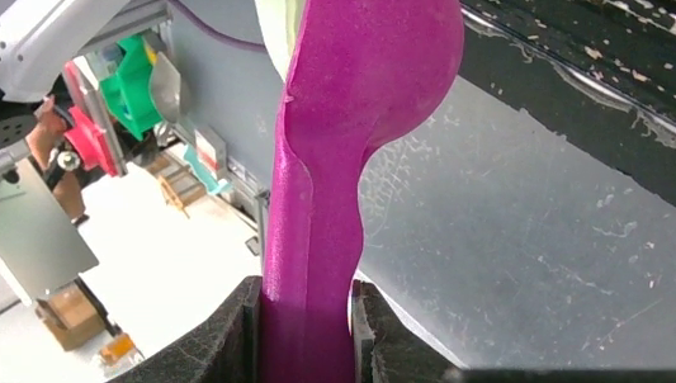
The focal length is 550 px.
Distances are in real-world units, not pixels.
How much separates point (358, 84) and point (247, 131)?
2.341 ft

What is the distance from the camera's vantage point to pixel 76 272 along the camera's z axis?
0.96 m

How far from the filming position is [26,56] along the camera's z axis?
474 mm

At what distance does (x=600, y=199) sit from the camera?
425mm

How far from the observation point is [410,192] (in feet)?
1.98

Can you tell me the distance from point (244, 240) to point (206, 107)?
7.348 ft

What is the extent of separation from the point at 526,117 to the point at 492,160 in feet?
0.20

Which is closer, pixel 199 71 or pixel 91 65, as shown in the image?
pixel 199 71

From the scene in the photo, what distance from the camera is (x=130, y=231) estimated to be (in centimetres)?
309.6

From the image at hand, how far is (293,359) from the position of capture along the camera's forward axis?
115mm

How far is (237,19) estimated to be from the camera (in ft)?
2.25

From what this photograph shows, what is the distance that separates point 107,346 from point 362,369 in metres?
3.01

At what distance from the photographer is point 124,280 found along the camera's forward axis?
2.90m

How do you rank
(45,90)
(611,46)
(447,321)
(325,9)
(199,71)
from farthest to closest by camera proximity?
(199,71)
(447,321)
(45,90)
(611,46)
(325,9)

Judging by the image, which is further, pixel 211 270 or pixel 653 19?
pixel 211 270

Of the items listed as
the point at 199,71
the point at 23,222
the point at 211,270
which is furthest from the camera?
the point at 211,270

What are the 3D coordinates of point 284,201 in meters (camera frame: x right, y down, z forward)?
(-0.012, 0.002, 0.122)

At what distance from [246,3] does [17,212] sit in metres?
0.58

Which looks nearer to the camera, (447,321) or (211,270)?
(447,321)

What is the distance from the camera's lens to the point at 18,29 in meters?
0.47

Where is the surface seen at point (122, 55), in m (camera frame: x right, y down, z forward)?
(-0.365, -0.229, 0.938)

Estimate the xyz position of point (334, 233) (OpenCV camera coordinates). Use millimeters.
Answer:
(-1, 10, 122)

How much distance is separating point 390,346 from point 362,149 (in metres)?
0.05
